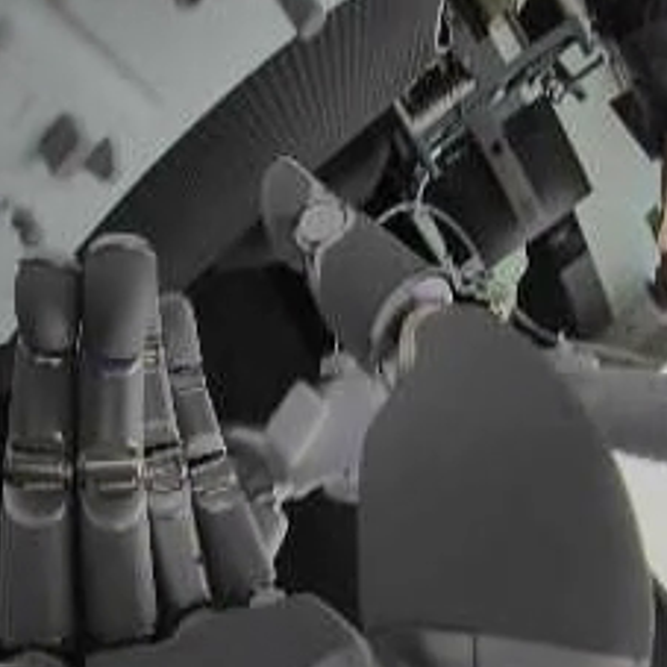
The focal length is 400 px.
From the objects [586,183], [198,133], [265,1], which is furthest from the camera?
[586,183]

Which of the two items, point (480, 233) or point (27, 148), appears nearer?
point (27, 148)

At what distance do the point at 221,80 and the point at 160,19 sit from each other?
90 millimetres

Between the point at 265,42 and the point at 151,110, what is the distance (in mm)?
84

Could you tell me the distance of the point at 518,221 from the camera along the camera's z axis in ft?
3.96

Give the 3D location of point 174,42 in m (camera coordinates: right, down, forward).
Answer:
(-0.077, -0.120, 0.170)

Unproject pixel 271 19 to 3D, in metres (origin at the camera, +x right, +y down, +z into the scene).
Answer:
(-0.034, -0.156, 0.213)

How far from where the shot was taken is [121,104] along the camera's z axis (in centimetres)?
17.7

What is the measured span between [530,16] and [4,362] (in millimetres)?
1701

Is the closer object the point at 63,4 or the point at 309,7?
the point at 63,4

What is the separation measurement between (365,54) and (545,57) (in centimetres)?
107.3

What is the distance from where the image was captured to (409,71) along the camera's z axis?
51.8 cm

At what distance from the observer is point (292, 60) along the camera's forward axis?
0.945ft

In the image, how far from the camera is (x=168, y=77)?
191 millimetres

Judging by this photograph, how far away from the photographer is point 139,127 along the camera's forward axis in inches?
8.21

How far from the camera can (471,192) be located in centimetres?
122.1

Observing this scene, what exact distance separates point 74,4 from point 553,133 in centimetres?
139.7

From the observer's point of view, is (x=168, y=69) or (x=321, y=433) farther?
(x=321, y=433)

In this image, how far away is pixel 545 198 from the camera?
115.7 cm

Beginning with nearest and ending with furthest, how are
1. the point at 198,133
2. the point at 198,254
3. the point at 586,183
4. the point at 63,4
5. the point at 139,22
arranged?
1. the point at 63,4
2. the point at 139,22
3. the point at 198,133
4. the point at 198,254
5. the point at 586,183

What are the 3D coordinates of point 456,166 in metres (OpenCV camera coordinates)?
(0.407, -0.439, 1.227)

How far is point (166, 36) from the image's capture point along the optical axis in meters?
0.16

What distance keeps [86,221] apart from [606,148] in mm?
3439
